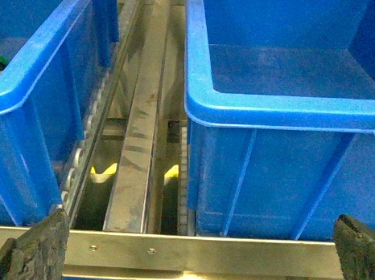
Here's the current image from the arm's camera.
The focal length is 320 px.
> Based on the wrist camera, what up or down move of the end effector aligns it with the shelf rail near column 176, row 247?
Down by 0.154 m.
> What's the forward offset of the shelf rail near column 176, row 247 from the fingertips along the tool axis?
0.132 m.
